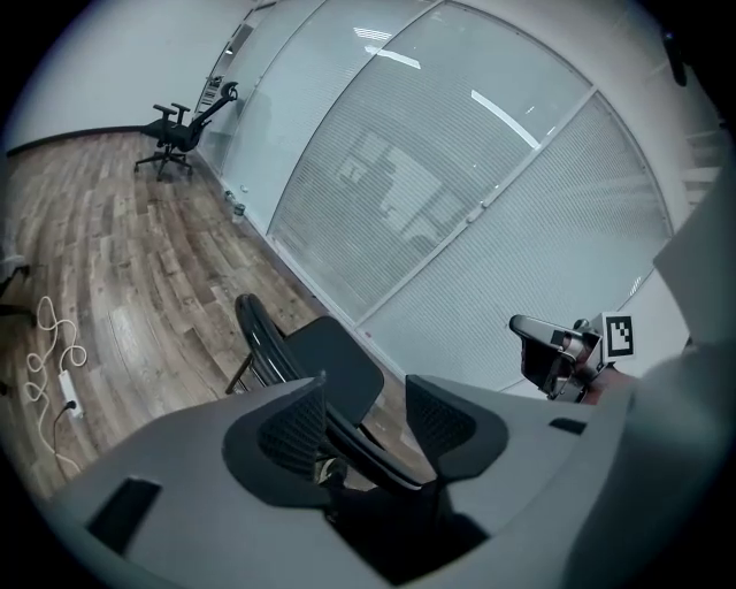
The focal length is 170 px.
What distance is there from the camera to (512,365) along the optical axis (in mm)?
953

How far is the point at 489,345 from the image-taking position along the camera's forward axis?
0.979 meters

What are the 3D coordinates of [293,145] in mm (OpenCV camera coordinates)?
(-545, -1090, 979)

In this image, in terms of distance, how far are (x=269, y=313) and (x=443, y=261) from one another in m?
1.098

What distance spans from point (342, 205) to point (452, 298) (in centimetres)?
89.9

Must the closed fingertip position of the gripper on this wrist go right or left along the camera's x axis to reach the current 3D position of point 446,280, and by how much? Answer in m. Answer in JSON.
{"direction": "right", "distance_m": 0.444}

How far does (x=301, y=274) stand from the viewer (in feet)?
4.474

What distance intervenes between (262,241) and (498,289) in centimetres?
180.4

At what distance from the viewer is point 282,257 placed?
1.375 m

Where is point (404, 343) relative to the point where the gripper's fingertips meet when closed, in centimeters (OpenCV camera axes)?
(24.9, 29.9, 111.2)

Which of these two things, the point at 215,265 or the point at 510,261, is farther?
the point at 215,265

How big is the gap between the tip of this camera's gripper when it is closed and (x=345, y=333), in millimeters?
674

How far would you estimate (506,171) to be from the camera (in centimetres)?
62.8

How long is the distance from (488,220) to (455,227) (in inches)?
6.92

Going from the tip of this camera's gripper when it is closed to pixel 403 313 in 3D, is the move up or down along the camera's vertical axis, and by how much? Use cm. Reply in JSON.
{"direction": "down", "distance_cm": 7.1}

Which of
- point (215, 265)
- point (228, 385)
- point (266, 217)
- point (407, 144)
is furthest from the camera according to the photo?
point (266, 217)

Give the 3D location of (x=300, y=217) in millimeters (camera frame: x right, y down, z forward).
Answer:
(-506, -574, 1187)

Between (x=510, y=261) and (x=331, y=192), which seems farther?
(x=331, y=192)

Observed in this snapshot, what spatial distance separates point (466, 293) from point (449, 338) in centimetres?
32.8

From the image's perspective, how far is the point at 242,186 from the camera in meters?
1.122

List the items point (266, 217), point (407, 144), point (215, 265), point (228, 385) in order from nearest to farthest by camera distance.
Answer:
point (228, 385) → point (407, 144) → point (215, 265) → point (266, 217)

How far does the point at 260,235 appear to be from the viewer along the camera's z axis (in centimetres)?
138.1

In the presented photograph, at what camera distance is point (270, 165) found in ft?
3.626

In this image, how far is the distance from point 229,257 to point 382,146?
1.249 metres

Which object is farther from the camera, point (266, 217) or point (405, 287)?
point (266, 217)

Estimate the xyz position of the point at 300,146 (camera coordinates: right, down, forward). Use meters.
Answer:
(-0.482, -1.054, 0.968)

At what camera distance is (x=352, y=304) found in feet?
4.208
